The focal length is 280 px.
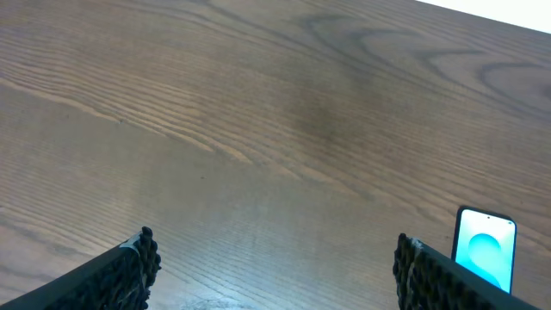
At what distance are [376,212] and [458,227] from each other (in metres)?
0.11

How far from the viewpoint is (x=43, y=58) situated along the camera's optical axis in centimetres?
45.6

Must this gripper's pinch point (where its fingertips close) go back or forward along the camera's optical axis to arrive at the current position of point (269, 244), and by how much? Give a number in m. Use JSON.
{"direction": "forward", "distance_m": 0.289}

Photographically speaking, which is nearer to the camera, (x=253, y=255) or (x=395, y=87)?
(x=253, y=255)

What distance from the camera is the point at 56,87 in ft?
1.46

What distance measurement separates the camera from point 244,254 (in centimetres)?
38.2

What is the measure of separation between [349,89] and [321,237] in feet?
0.74

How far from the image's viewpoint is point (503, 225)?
1.234 feet

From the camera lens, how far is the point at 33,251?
0.39 metres

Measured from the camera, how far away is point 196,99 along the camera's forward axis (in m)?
0.43

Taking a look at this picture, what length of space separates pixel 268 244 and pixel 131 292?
306mm

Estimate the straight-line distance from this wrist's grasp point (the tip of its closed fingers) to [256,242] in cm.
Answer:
30.4

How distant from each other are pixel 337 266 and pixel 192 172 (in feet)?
0.79

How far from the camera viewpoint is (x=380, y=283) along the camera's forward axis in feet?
1.22

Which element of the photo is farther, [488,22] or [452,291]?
[488,22]

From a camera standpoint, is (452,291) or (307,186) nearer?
(452,291)

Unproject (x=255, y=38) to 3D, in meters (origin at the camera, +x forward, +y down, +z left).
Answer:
(0.459, -0.192, 0.037)

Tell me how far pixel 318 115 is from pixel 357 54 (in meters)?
0.12

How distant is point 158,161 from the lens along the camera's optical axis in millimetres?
413

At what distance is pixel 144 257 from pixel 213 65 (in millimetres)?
401

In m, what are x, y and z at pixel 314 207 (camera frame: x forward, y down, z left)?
(0.395, 0.074, -0.052)

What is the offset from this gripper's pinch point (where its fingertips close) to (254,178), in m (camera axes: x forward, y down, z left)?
(0.310, 0.000, 0.033)

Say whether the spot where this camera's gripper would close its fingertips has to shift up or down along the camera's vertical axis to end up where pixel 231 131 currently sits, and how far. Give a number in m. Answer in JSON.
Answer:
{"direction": "up", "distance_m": 0.070}

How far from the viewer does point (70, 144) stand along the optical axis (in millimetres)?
422

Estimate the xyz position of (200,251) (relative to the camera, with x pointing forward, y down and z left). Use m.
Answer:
(0.383, 0.132, 0.106)

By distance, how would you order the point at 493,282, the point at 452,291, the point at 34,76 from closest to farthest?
the point at 452,291
the point at 493,282
the point at 34,76

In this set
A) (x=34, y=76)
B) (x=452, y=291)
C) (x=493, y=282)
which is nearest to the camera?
(x=452, y=291)
